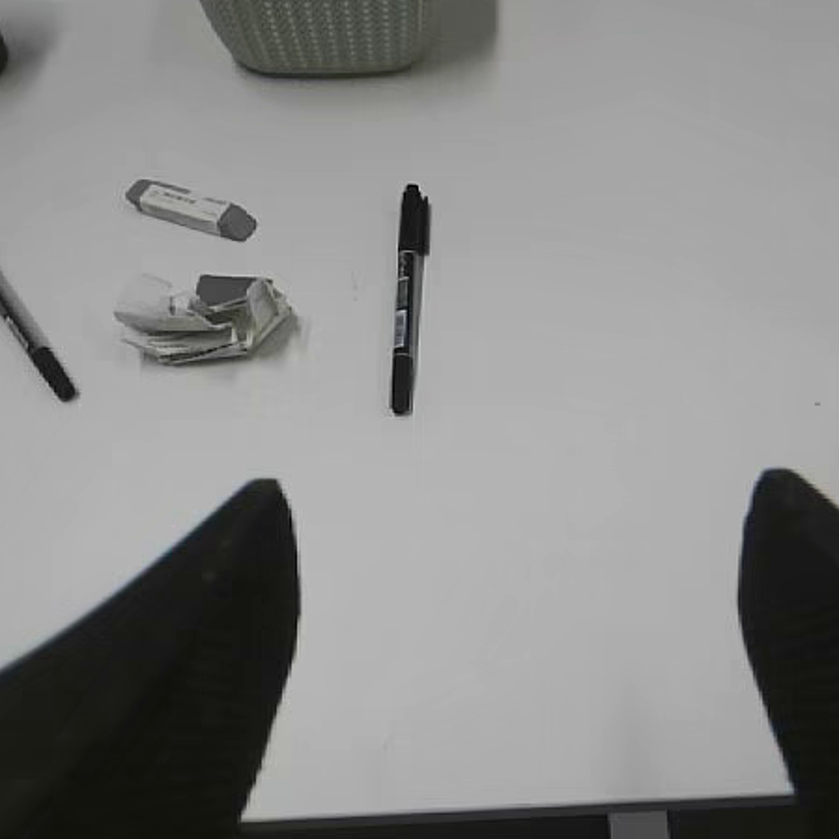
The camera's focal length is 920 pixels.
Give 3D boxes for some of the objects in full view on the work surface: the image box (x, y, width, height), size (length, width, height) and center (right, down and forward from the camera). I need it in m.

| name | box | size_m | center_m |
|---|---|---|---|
| crumpled paper | [114, 275, 179, 89] | [0.072, 0.026, 0.035] | [-0.093, -0.043, 0.415] |

